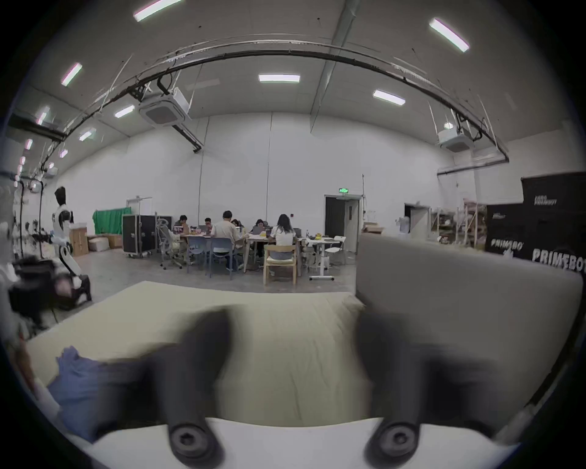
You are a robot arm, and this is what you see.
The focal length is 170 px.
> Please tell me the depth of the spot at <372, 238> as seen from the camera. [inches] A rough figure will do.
45
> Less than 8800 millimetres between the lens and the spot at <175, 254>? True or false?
true
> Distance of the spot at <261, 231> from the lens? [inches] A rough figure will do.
177
